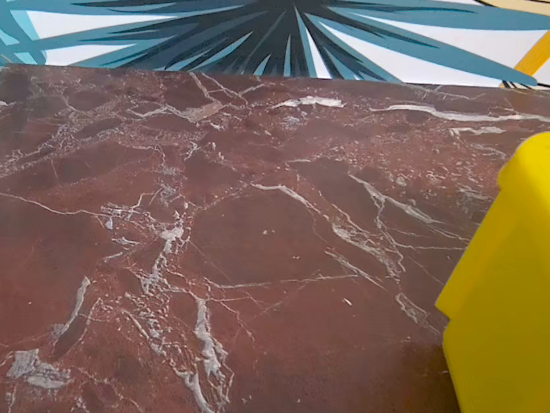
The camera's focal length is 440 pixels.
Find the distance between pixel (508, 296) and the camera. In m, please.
0.175 m
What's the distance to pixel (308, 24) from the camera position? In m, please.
0.425 m
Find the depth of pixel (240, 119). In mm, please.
363 mm
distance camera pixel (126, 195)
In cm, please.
28.3 cm
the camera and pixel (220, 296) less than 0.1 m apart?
no
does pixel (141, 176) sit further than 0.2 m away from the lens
yes
